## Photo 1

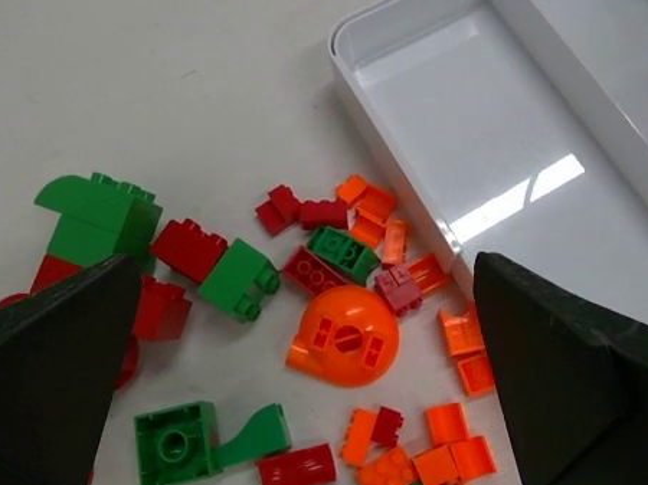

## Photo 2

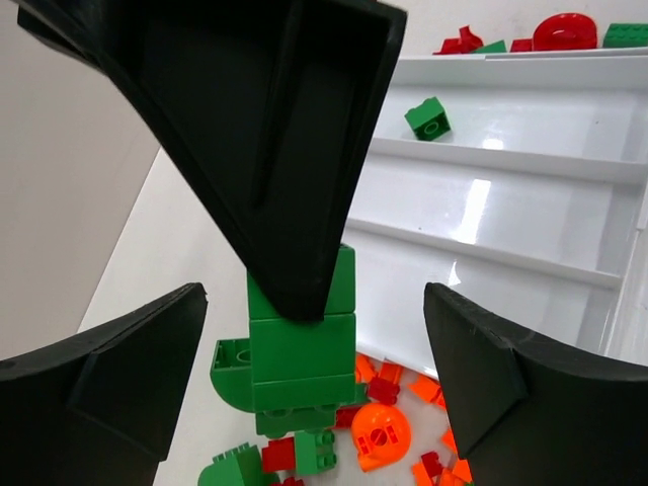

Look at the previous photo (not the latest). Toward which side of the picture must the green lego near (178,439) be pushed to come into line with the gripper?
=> right
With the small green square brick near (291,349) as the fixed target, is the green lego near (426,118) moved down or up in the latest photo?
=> down
